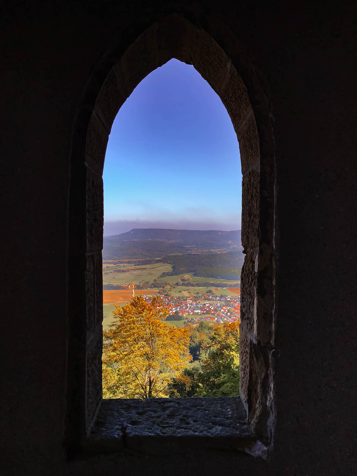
Give an estimate of the overall length of the stone window sill near x=172, y=426.
1. 41.8 cm
2. 28.7 cm
3. 61.0 cm
4. 88.9 cm
Answer: 3
Does the width of the stone window frame near x=255, y=216 exceed 50 cm?
1. No
2. Yes
Answer: 2
So how long's the masonry block near x=93, y=376?
1. 21.5 cm
2. 39.9 cm
Answer: 2
